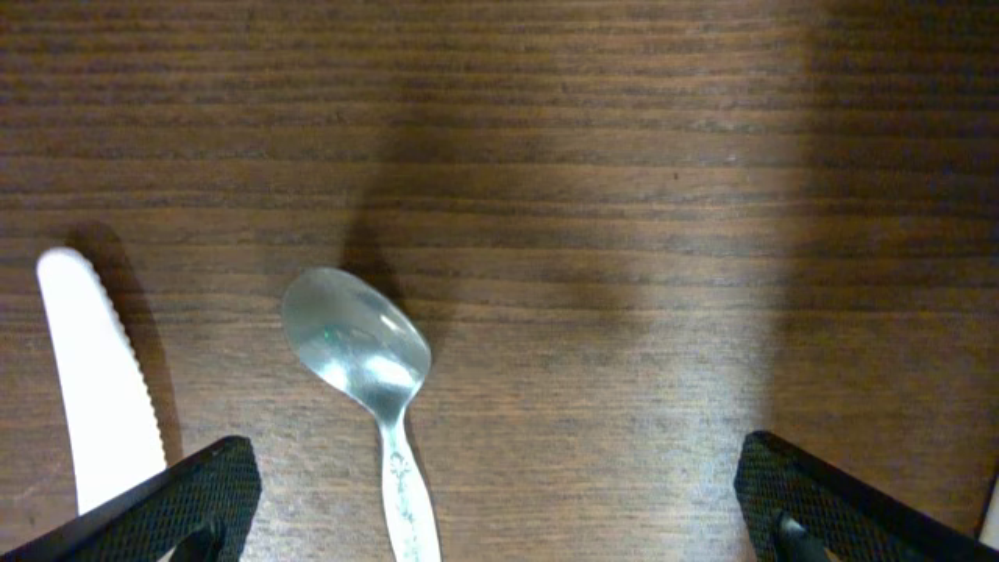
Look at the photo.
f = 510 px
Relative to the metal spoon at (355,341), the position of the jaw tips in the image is lower.
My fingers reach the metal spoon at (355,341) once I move 1.1 inches left, 0.7 inches up and 0.6 inches forward.
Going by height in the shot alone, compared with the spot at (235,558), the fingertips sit higher.
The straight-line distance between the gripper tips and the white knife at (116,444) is 3.8 inches.
